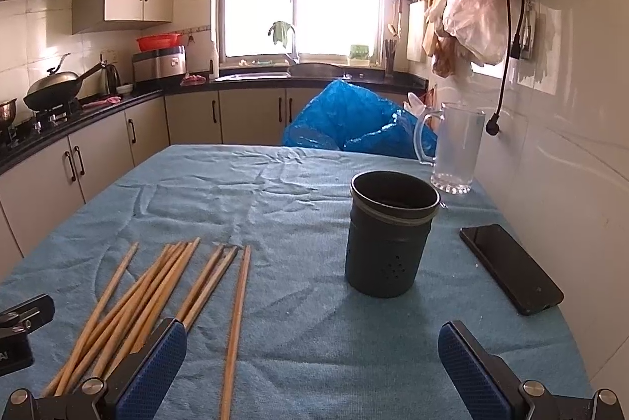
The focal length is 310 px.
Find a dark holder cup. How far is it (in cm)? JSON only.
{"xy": [382, 228], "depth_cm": 24.4}
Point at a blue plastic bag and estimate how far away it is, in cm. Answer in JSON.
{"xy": [347, 116], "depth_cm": 84.2}
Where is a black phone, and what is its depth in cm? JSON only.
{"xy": [529, 287], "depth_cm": 27.9}
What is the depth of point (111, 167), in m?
1.159
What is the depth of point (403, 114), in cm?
75.1
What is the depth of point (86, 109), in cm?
107.3
